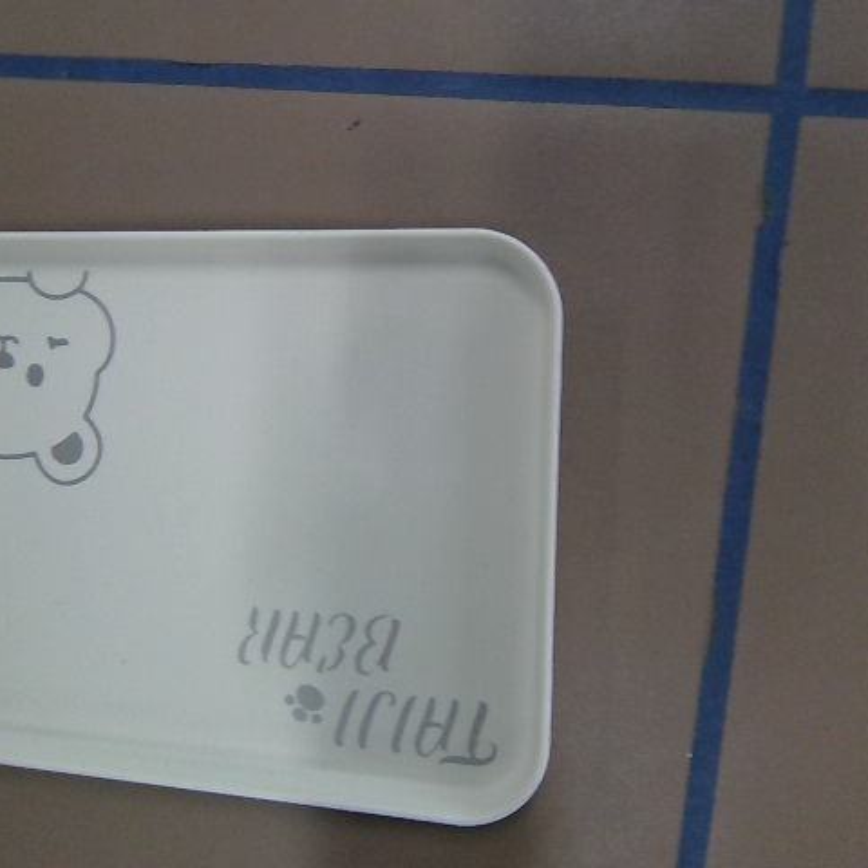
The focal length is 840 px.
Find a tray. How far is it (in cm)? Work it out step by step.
Position in the image: (194, 501)
Edges: (187, 788), (200, 233)
Apparent size = sqrt((200 - 187)^2 + (788 - 233)^2) = 555 px
Physical size: about 22.5 cm
Depth = focal length * physical size / apparent size = 840 * 22.5 / 555 = 34.1 cm
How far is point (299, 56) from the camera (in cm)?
33.5
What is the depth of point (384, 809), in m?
0.324
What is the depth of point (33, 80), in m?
0.356
